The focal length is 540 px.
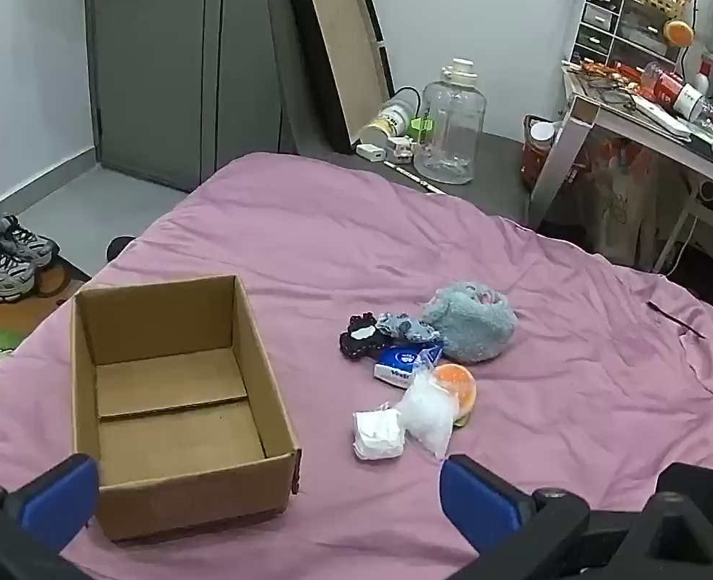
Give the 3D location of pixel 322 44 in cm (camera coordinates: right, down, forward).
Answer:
(-4.9, -44.2, 90.7)

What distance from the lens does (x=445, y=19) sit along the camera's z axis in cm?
113.5

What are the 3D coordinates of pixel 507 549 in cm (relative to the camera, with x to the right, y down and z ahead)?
(2.5, 4.0, 7.6)

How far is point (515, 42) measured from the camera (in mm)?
1106

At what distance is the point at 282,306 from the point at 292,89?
50.1 centimetres

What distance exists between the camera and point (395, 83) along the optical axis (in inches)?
49.65

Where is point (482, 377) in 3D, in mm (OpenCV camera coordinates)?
(132, 88, 548)

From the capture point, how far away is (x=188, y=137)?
5.101 feet

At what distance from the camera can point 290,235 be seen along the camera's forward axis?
2.287 feet

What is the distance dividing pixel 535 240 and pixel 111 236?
114.9cm

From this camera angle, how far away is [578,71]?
86.2 centimetres

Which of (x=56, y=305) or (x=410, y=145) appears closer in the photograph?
(x=410, y=145)

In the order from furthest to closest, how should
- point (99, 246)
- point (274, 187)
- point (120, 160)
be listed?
point (120, 160) → point (99, 246) → point (274, 187)

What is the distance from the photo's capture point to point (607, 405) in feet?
1.777

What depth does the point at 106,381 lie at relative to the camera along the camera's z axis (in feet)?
1.513

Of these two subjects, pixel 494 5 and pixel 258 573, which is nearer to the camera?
pixel 258 573

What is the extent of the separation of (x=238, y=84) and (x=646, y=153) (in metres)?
1.048

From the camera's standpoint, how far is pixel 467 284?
583 mm

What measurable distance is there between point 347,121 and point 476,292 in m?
0.551

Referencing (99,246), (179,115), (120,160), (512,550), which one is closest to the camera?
(512,550)

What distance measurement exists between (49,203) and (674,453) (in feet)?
5.597

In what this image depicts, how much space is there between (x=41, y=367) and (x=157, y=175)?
1.331 m

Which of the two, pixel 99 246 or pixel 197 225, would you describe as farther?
pixel 99 246
